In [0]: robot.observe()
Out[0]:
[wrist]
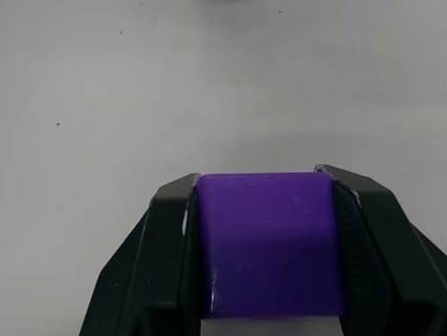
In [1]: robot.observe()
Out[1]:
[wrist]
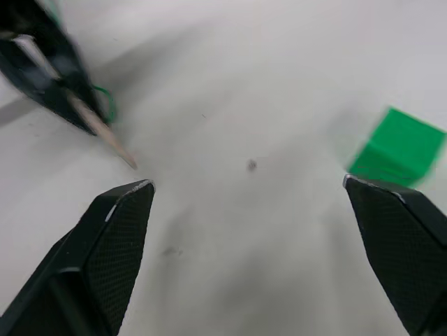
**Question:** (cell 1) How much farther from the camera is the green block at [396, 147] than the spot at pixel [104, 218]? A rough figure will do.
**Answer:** About 0.06 metres

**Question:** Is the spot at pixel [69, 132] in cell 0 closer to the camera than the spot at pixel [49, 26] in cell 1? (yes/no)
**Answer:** Yes

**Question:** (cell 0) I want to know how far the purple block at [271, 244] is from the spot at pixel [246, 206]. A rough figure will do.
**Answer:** About 0.01 metres

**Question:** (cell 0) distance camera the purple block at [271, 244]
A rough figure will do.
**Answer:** About 0.08 metres

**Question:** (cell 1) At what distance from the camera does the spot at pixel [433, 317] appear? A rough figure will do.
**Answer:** About 0.06 metres

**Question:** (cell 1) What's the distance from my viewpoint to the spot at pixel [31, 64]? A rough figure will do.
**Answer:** About 0.14 metres

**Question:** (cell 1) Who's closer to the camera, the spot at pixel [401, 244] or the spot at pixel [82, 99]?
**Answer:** The spot at pixel [401, 244]

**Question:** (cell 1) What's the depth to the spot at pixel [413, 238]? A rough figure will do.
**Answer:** About 0.07 metres

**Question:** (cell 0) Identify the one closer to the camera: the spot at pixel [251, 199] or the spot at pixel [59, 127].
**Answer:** The spot at pixel [251, 199]

